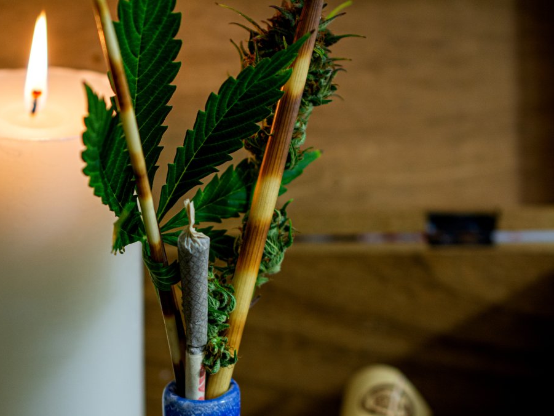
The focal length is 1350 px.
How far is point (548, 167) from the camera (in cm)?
65.1
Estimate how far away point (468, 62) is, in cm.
64.9
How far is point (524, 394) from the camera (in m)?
0.642
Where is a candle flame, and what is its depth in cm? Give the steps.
Position in the image: (37, 69)
Endpoints: (33, 114), (42, 11)
Apparent size = sqrt((42 - 33)**2 + (114 - 11)**2) = 103 px
True size ~ 3.7 cm
Depth = focal length * true size / apparent size = 1350 * 3.7 / 103 = 48.5 cm
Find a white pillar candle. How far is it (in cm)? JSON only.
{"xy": [31, 298], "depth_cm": 49.9}
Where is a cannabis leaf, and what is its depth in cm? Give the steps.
Position in the image: (227, 123)
Endpoints: (157, 214), (304, 38)
Apparent size = sqrt((304 - 157)**2 + (214 - 38)**2) = 229 px
True size ~ 7.3 cm
Depth = focal length * true size / apparent size = 1350 * 7.3 / 229 = 43.0 cm
